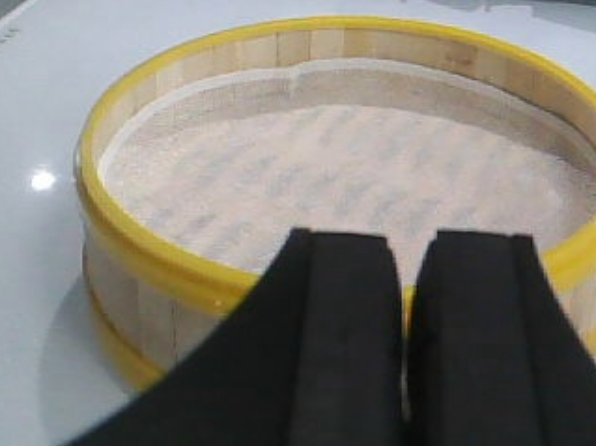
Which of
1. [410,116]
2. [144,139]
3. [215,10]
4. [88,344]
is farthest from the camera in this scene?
[215,10]

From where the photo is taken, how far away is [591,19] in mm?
625

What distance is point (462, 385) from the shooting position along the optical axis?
0.086m

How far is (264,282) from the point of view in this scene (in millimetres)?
103

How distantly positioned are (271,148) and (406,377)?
342 mm

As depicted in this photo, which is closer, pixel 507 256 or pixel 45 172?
pixel 507 256

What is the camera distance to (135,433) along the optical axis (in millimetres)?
78

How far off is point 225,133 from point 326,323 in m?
0.357

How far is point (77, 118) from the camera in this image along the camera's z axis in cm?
51.6

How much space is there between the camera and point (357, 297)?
0.101m

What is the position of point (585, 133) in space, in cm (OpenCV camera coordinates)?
(12.8, -3.9, 39.9)

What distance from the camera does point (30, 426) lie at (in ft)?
1.107

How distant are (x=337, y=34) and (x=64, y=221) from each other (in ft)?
0.525

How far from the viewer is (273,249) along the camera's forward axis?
0.376 metres

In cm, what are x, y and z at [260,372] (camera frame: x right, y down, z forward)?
(-0.3, 1.3, 8.8)

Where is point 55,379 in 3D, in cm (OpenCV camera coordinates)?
(-8.6, 5.5, 35.5)

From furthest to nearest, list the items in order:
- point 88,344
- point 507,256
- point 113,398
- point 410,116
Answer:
point 410,116 > point 88,344 > point 113,398 > point 507,256

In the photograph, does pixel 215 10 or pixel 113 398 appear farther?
pixel 215 10

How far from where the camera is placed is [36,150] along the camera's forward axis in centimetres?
48.8

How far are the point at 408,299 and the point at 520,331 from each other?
22.9cm

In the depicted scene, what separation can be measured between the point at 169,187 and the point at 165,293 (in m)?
0.113

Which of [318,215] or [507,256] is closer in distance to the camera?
[507,256]

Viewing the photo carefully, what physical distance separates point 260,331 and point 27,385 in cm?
27.9
